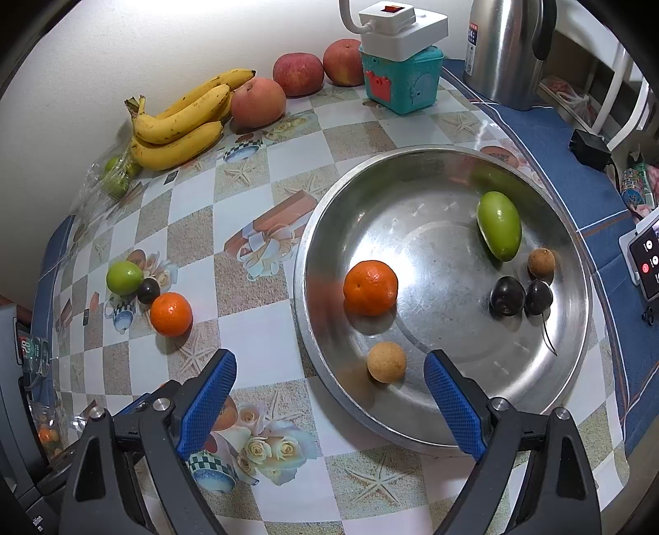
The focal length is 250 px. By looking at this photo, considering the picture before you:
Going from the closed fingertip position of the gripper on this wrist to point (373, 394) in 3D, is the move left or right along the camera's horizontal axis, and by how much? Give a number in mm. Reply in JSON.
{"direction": "right", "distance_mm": 28}

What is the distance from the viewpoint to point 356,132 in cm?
24.1

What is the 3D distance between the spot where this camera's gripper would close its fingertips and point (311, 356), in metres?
0.021

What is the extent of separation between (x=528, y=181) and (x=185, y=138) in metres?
0.392

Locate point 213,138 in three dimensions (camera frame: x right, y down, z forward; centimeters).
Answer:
(-15.1, -19.1, 26.9)

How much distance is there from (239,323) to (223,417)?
8.0 centimetres

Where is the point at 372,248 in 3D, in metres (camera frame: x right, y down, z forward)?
(0.034, -0.027, 0.193)

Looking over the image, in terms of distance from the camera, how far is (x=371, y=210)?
0.646ft

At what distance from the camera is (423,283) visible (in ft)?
0.587

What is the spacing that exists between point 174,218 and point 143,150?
0.157m

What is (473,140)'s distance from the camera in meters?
0.216

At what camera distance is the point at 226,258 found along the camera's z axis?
21.5 cm

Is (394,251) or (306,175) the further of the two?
(306,175)

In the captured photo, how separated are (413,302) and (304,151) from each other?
18.9 centimetres

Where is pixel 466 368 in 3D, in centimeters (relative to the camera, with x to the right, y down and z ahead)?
(9.8, 6.0, 15.3)

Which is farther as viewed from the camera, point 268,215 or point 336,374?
point 268,215

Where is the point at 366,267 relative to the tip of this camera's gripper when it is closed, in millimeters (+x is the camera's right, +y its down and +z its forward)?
(23, -46, 30)

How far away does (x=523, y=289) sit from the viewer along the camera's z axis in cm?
14.1

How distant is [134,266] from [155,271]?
2.7 centimetres

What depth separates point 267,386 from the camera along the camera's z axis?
174 mm

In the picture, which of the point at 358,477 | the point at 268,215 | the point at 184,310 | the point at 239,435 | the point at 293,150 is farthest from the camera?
the point at 293,150

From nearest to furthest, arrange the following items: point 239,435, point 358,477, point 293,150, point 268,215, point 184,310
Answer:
point 358,477 < point 239,435 < point 184,310 < point 268,215 < point 293,150

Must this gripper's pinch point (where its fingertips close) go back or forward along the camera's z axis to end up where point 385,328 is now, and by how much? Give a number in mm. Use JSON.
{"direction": "forward", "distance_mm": 44}

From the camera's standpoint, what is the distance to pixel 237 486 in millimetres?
147

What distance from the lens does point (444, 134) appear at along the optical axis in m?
0.224

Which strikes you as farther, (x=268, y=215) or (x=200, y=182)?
(x=200, y=182)

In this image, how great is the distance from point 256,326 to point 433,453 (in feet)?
0.506
